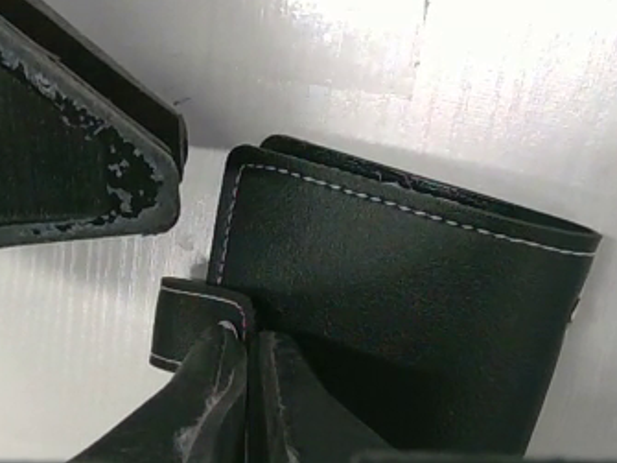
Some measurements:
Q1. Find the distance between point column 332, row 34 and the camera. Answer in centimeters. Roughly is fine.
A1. 16

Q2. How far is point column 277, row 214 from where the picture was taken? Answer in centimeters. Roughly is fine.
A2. 16

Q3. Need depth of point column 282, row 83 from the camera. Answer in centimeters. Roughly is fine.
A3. 17

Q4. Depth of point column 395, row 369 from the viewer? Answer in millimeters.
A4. 153

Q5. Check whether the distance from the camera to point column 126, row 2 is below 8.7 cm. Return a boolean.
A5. false

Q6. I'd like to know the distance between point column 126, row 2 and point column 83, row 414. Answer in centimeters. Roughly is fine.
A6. 11

